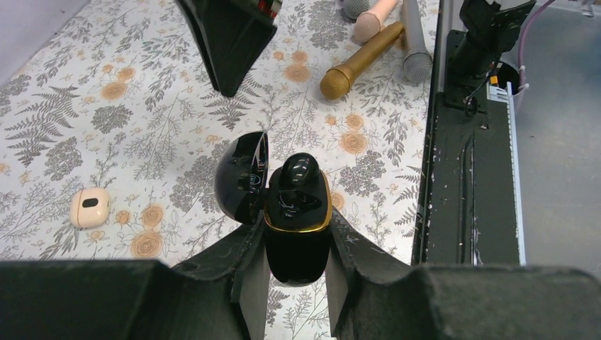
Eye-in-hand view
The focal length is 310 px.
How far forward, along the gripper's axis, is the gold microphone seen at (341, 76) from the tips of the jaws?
13.6 inches.
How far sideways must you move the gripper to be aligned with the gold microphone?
2.5 inches to the right.
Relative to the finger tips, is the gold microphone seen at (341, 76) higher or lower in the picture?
Higher.
